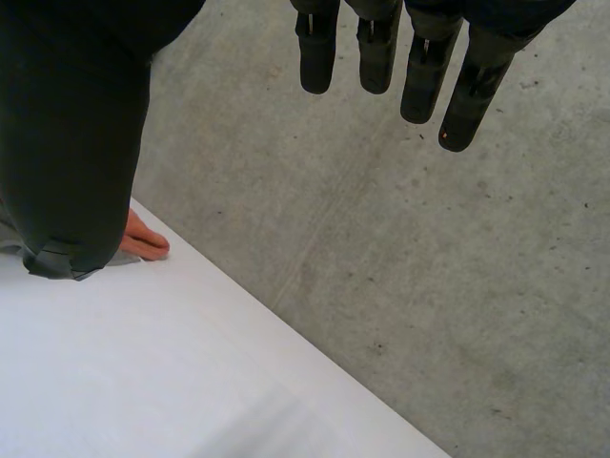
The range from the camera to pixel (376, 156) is 67.2 centimetres.
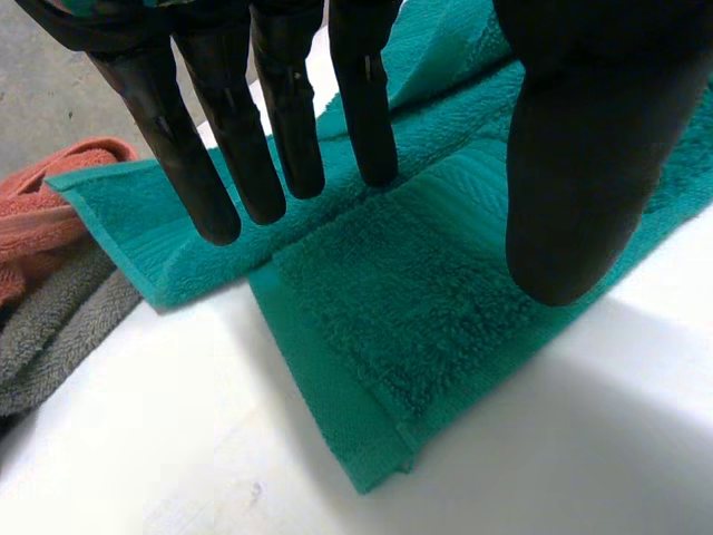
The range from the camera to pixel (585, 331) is 10.5 centimetres.
